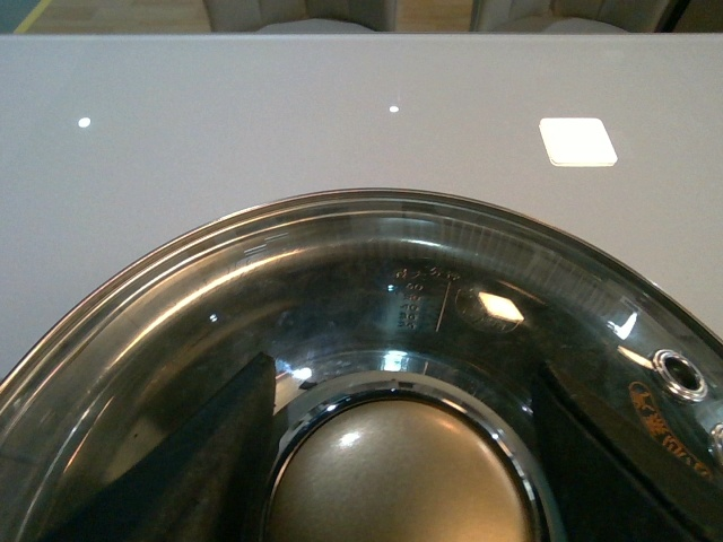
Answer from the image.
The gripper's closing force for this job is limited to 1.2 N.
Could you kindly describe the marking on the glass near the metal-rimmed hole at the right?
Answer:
There is a small orange-brown printed logo with lettering on the glass there.
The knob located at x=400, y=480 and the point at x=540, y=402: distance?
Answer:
31 mm.
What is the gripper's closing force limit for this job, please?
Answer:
The closing force limit is 1.2 N.
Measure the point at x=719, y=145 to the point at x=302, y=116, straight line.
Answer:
394 mm.
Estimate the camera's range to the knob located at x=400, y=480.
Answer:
79 mm.
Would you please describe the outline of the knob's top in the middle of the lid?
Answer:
The top of the knob has a round outline.
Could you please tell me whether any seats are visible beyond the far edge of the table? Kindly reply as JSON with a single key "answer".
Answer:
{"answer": "yes"}
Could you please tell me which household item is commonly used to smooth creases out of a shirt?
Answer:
A clothes iron
